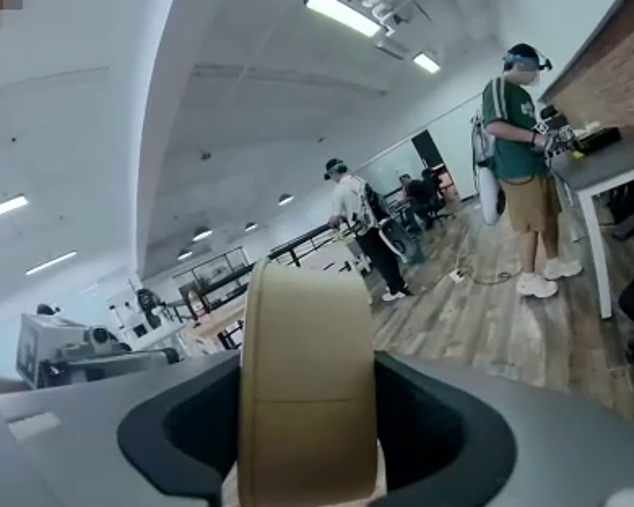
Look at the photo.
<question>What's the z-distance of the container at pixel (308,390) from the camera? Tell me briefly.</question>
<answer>Maybe 0.09 m.</answer>
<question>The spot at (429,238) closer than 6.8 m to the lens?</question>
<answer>yes</answer>
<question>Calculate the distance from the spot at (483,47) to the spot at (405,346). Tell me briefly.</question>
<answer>About 5.69 m apart.</answer>
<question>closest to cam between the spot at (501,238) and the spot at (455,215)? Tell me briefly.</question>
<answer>It's the spot at (501,238).</answer>
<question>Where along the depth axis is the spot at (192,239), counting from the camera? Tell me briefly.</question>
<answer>Around 5.59 m.</answer>
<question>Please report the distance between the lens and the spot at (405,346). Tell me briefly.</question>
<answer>1.74 m or so.</answer>
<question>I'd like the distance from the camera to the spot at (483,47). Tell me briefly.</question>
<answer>The spot at (483,47) sits about 3.38 m away.</answer>
